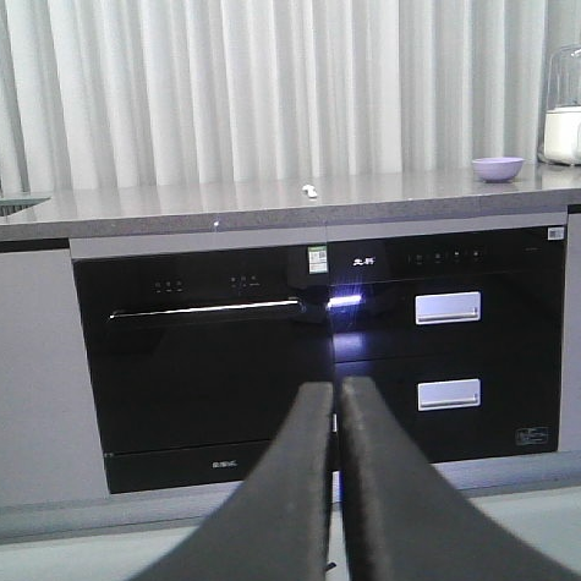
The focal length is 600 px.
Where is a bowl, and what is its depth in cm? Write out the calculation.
Location: (491, 168)
Opposite edges: (473, 169), (520, 169)
Size in the image = 520 - 473 = 47 px
True size ~ 11.7 cm
Distance = focal length * true size / size in the image = 600 * 11.7 / 47 = 149.4 cm
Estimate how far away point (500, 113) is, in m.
2.004
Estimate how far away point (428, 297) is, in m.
1.488
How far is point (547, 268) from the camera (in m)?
1.498
